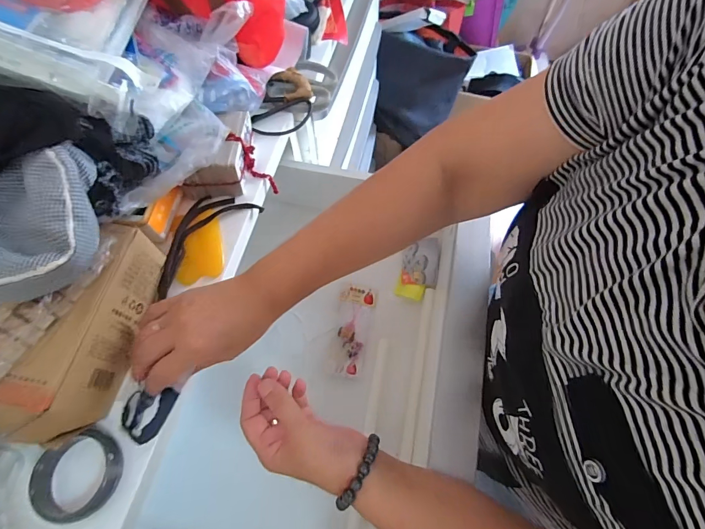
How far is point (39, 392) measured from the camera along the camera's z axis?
0.286m

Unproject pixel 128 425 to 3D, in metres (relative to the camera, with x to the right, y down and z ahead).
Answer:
(-0.205, 0.147, 0.342)

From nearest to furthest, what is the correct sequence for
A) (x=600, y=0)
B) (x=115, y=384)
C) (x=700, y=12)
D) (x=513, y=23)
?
(x=700, y=12) → (x=115, y=384) → (x=600, y=0) → (x=513, y=23)

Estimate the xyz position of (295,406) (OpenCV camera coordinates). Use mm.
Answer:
(-50, 124, 327)

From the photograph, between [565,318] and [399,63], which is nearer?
[565,318]

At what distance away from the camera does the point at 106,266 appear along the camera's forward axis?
0.330m

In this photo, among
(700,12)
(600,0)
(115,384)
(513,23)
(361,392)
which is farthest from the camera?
(513,23)

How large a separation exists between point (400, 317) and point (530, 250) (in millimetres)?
295

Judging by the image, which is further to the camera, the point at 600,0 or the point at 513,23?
the point at 513,23

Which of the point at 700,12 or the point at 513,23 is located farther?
the point at 513,23

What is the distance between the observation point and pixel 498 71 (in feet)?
4.794

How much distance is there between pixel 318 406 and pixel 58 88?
0.425m

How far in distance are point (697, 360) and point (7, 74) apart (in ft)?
1.624

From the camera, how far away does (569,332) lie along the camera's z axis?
24.5 cm

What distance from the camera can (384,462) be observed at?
327mm

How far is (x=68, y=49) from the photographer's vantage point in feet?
1.030

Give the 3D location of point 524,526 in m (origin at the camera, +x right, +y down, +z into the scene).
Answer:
(0.139, 0.212, 0.303)

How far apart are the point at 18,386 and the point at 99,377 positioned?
2.13 inches

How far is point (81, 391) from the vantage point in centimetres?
31.1

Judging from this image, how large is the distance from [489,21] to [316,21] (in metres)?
1.434

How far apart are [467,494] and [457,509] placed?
2.4 centimetres

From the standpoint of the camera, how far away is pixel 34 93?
0.296 meters

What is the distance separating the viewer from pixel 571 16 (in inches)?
62.03
